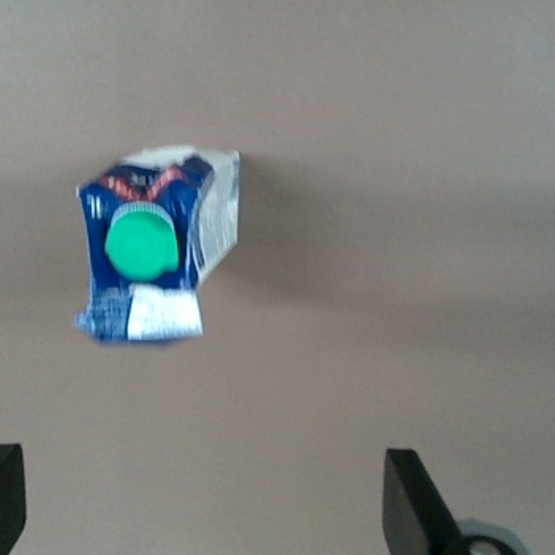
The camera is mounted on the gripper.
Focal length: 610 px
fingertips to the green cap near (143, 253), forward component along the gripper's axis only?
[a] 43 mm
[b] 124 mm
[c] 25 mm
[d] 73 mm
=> [b]
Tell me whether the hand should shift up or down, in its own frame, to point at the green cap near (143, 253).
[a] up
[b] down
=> [a]
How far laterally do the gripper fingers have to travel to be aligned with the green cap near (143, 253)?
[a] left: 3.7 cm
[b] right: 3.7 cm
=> [a]
